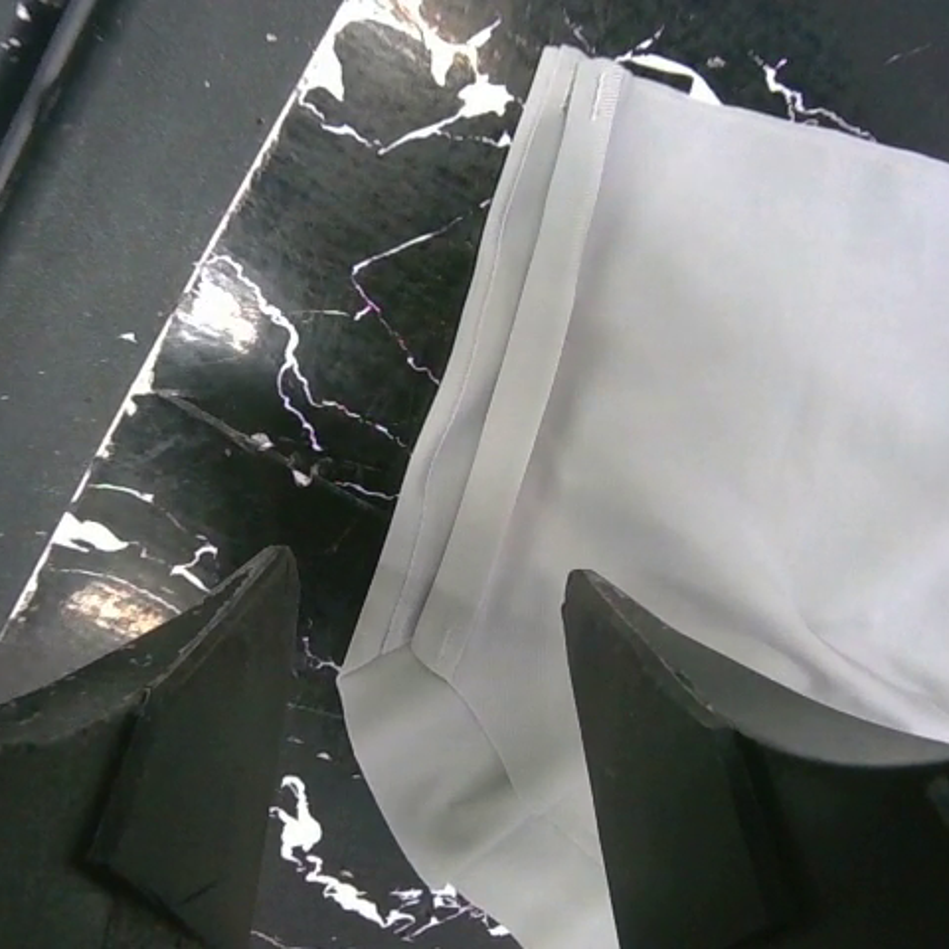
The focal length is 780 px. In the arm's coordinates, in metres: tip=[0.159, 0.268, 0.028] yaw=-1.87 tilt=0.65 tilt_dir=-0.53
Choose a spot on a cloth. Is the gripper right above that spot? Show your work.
Cloth: pixel (750, 384)
Where the gripper would land: (407, 553)
Error right in the picture: about 0.075 m
Error up in the picture: about 0.035 m
Picture right, in the arm's axes = (cos(yaw), sin(yaw)) = (cos(-1.87), sin(-1.87)) = (-0.295, -0.956)
Picture up, in the arm's axes = (-sin(yaw), cos(yaw)) = (0.956, -0.295)
Move = error right * picture right + error up * picture up = 0.075 * (-0.295, -0.956) + 0.035 * (0.956, -0.295) = (0.011, -0.082) m
Goal = tip + move = (0.159, 0.268) + (0.011, -0.082) = (0.170, 0.186) m
Distance to move = sqrt(0.011^2 + (-0.082)^2) = 0.083 m
Lined up (within 0.02 m)? 0.083 >= 0.02, so no
